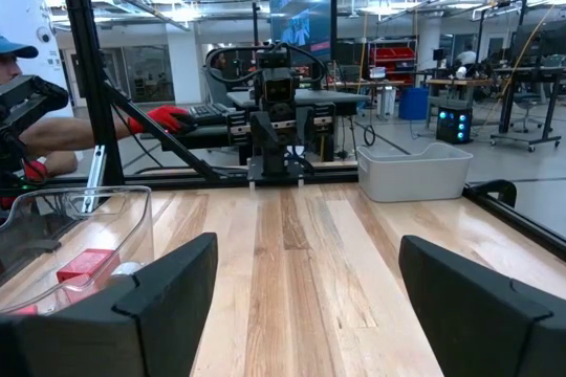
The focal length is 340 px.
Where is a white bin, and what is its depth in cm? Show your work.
Location: (426, 176)
Endpoints: (358, 175), (467, 169)
Apparent size = sqrt((467 - 358)^2 + (175 - 169)^2) = 109 px
Real size ≈ 19.9 cm
Depth = focal length * real size / apparent size = 340 * 19.9 / 109 = 62.1 cm
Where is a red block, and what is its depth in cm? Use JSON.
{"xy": [87, 262], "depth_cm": 41.0}
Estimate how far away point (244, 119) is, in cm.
56.9
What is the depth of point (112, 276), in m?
0.385
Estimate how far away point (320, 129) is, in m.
0.585
